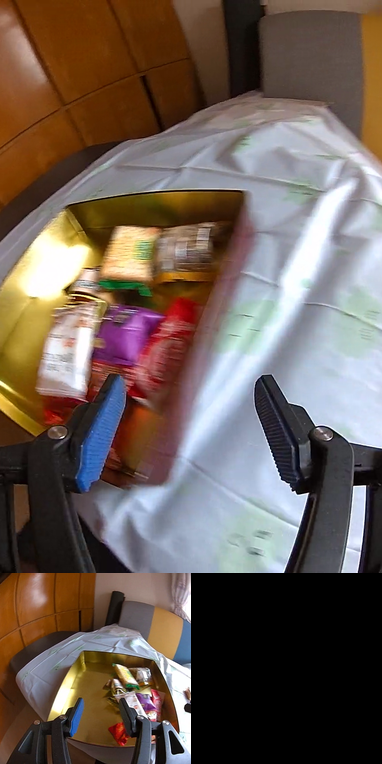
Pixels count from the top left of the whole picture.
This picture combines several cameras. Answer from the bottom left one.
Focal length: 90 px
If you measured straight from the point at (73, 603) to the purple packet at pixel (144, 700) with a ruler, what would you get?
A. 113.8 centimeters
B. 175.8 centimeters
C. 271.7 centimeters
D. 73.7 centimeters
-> A. 113.8 centimeters
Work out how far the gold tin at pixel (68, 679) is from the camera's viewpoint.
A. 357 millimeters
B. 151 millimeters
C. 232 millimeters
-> C. 232 millimeters
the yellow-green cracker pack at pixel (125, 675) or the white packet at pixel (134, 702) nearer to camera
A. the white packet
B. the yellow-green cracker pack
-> A. the white packet
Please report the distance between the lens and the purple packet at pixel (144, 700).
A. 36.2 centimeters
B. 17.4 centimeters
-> B. 17.4 centimeters
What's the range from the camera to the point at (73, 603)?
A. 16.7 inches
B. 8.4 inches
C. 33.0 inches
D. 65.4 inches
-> C. 33.0 inches
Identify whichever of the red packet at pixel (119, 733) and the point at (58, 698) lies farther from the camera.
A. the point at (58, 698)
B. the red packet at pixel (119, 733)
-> A. the point at (58, 698)
